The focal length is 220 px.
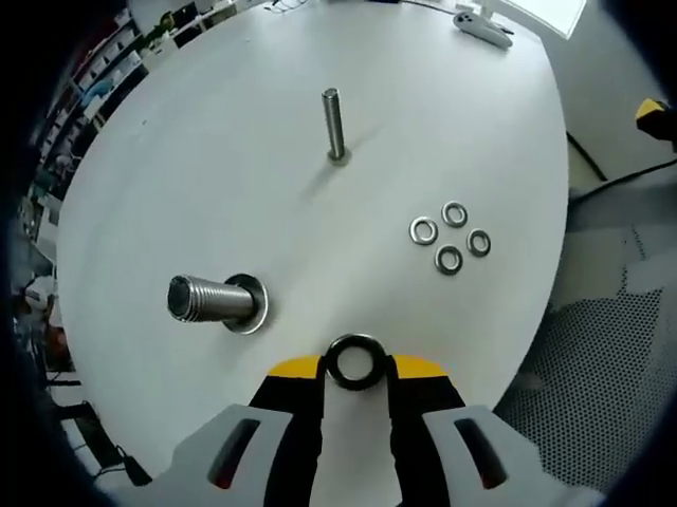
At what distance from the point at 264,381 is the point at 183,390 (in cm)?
12.3

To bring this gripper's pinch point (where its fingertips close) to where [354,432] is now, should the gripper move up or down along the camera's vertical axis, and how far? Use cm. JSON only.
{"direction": "down", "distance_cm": 6.2}

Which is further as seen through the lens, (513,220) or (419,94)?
(419,94)

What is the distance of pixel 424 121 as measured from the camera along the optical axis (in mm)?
163

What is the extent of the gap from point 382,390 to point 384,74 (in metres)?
0.289

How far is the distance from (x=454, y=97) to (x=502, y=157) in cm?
8.5

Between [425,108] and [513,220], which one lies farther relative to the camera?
[425,108]

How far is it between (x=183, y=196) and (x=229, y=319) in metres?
0.138

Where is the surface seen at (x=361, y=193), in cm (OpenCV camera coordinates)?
(0.5, -4.3, 14.7)

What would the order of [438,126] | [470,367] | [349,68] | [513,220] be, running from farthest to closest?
[349,68] → [438,126] → [513,220] → [470,367]

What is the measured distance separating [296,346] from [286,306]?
0.026 metres

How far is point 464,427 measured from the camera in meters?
0.050

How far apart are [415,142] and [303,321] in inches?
6.13

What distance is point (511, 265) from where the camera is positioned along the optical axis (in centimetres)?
13.3

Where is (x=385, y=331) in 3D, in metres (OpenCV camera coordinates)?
(0.019, 0.043, 0.127)

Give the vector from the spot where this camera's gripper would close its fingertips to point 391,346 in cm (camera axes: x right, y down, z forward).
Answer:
(2.5, 0.2, 0.1)

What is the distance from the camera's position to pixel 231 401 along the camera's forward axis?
0.117 metres

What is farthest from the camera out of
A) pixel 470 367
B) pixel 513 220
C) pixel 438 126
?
pixel 438 126

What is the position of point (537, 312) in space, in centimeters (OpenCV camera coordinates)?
(14.0, 4.1, 12.4)

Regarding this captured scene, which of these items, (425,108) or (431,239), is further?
(425,108)

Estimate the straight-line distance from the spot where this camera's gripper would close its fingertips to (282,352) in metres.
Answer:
0.042

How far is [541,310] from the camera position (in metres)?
0.124

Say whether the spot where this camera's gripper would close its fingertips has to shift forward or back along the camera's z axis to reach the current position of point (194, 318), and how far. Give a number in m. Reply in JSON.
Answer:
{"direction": "back", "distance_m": 0.055}

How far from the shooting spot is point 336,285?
0.439 feet

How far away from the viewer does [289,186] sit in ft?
0.494

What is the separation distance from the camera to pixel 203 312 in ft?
0.242

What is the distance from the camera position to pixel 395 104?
16.9cm
